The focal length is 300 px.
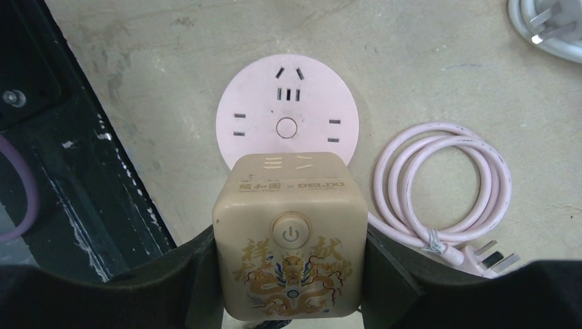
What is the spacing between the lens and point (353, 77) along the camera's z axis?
0.754ft

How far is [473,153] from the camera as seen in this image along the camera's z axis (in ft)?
0.747

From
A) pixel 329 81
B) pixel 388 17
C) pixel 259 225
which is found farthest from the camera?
pixel 388 17

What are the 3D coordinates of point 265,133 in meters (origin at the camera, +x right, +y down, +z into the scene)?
(-0.022, -0.024, 0.209)

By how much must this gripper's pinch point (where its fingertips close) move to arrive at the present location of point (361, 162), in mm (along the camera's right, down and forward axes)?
(53, -31, 90)

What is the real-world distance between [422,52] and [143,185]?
247 mm

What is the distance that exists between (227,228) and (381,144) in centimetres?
16.6

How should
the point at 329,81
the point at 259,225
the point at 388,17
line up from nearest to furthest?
1. the point at 259,225
2. the point at 329,81
3. the point at 388,17

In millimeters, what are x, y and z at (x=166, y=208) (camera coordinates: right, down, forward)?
(-110, 34, 250)

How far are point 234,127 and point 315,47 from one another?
0.088 m

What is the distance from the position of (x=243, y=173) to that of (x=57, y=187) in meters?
0.212

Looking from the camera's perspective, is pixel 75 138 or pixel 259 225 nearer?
pixel 259 225

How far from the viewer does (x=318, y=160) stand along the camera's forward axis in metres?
0.139

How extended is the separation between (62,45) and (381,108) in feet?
0.840

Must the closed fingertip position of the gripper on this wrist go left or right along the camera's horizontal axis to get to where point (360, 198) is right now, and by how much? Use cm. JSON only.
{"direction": "right", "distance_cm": 2.5}

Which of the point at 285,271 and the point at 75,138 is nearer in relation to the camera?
the point at 285,271

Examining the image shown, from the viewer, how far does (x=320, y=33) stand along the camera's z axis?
0.226 metres

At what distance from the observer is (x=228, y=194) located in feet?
0.351

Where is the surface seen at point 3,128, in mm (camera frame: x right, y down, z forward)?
(-232, -32, 232)

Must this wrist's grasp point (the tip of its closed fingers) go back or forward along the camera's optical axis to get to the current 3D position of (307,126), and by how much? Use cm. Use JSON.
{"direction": "forward", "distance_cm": 5.9}

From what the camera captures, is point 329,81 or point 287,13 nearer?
point 329,81

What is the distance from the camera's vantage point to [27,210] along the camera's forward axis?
24.5 centimetres

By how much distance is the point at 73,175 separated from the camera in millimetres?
244

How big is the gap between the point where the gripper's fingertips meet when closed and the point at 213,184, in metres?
0.118

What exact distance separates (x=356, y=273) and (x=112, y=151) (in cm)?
22.4

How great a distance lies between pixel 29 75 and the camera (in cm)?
22.8

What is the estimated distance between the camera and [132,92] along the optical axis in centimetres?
23.7
